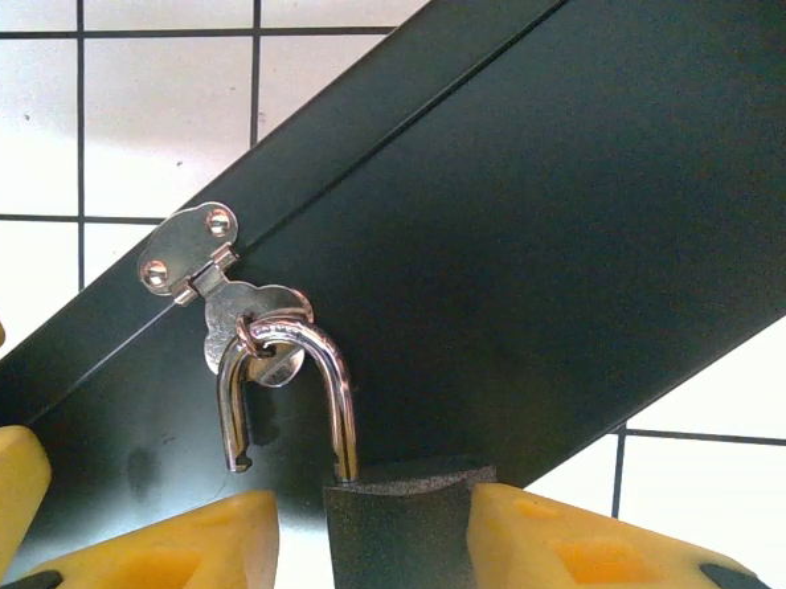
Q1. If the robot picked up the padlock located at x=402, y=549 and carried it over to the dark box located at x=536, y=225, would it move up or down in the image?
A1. Up

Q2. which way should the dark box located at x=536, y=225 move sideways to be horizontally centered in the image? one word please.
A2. Left

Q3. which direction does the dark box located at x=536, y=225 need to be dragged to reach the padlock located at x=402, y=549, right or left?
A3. Left

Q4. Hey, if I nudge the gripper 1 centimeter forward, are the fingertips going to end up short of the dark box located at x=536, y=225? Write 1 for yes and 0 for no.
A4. 1

